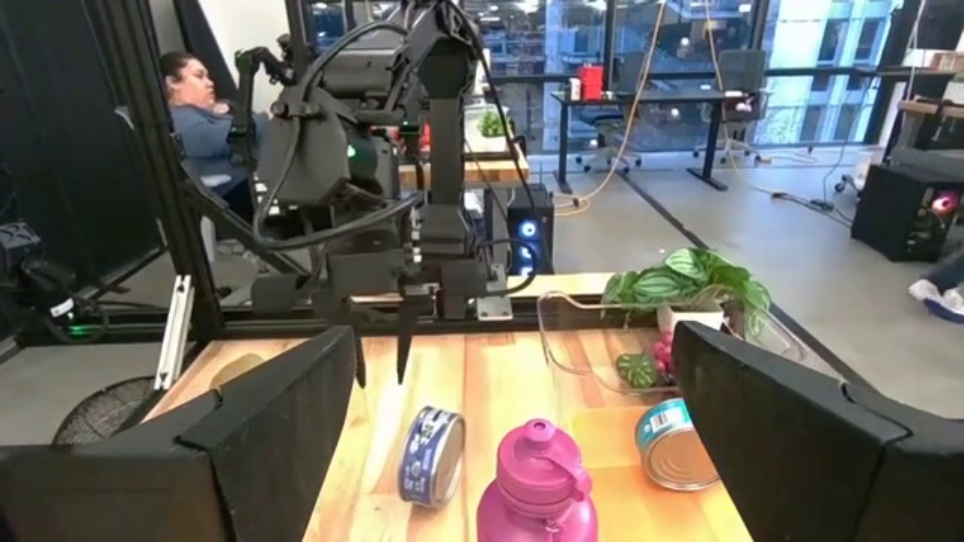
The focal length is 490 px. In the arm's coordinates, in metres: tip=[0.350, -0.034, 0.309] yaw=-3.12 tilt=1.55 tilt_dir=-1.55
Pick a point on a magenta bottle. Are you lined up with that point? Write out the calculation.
Magenta bottle: at (536, 509)
Where the gripper would land if it went straight down: below the picture
Offset right in the picture ≈ 0.011 m
Offset up in the picture ≈ 0.094 m
Picture right, in the arm's axes = (cos(yaw), sin(yaw)) = (cos(-3.12), sin(-3.12)) = (-1.000, -0.022)
Picture up, in the arm's axes = (-sin(yaw), cos(yaw)) = (0.022, -1.000)
Move = offset right × picture right + offset up × picture up = 0.011 × (-1.000, -0.022) + 0.094 × (0.022, -1.000) = (-0.009, -0.094) m
New position = tip + move = (0.350, -0.034) + (-0.009, -0.094) = (0.341, -0.128) m
Distance to move = √((-0.009)² + (-0.094)²) = 0.094 m
Lined up (within 0.02 m)? 0.094 ≥ 0.02, so no
